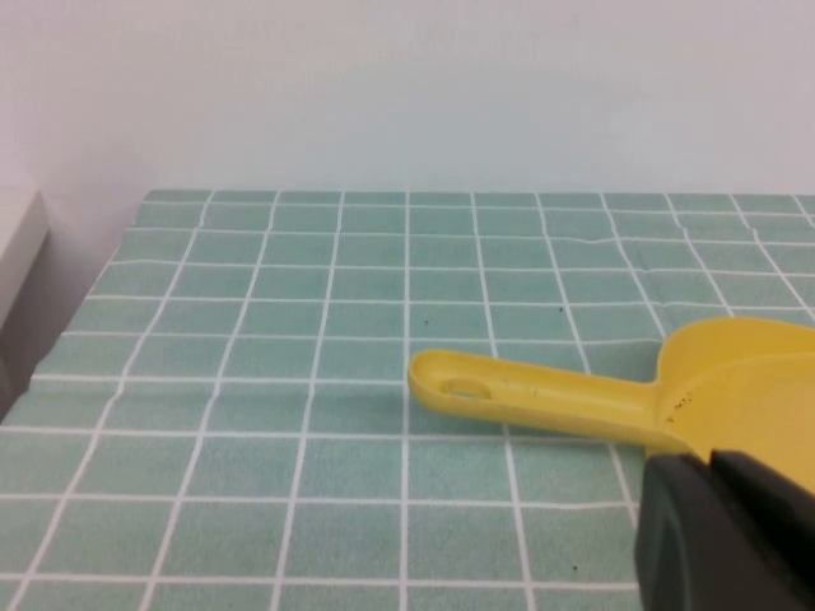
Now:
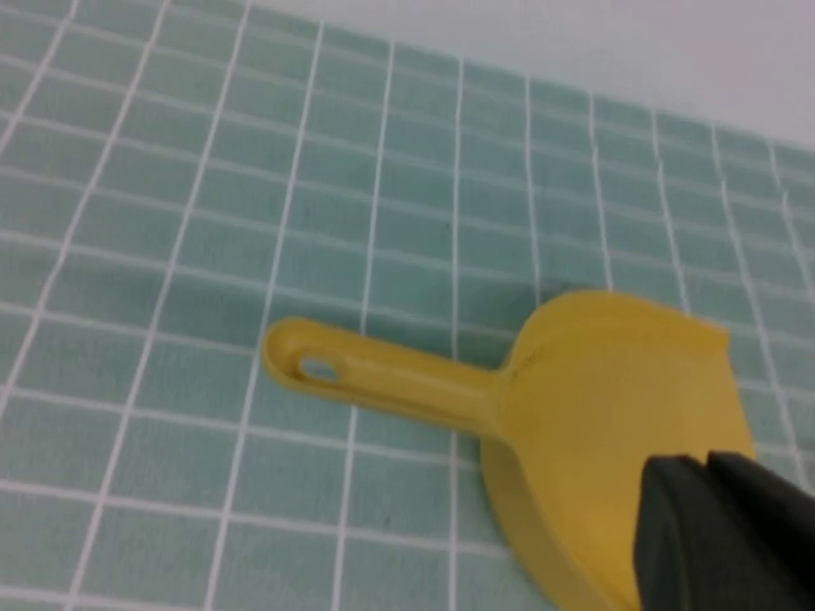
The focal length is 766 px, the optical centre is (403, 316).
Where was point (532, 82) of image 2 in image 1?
[606, 195]
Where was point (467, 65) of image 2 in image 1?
[542, 195]
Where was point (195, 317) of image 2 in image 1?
[342, 417]
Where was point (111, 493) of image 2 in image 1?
[291, 572]
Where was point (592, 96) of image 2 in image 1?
[667, 195]
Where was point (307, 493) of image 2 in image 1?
[484, 549]
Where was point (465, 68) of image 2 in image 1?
[541, 197]
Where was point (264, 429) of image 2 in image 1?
[427, 499]
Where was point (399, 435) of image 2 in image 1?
[564, 487]
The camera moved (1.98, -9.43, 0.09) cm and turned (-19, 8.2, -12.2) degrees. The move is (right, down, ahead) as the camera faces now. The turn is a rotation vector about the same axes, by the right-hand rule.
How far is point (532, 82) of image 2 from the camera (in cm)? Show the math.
In image 1: (606, 195)
Lens distortion: small
With the camera's turn undone = (606, 195) rotated by (19, -8.2, 12.2) degrees = (558, -40)
Shift in y = -40 − 82 = -122 px
Pixels from centre = -40 − 316 = -356 px
Depth = (focal length × move down − pixels from centre × move ahead) / shift = (766 × (-9.43) − (-356) × 0.09) / (-122) = (-7223.38 − (-32.04)) / (-122) = -7191.34 / (-122) = 58.9 cm
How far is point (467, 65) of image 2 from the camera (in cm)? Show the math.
In image 1: (542, 195)
Lens distortion: small
With the camera's turn undone = (542, 195) rotated by (19, -8.2, 12.2) degrees = (493, -59)
Shift in y = -59 − 65 = -124 px
Pixels from centre = -59 − 316 = -375 px
Depth = (focal length × move down − pixels from centre × move ahead) / shift = (766 × (-9.43) − (-375) × 0.09) / (-124) = (-7223.38 − (-33.75)) / (-124) = -7189.63 / (-124) = 58.0 cm
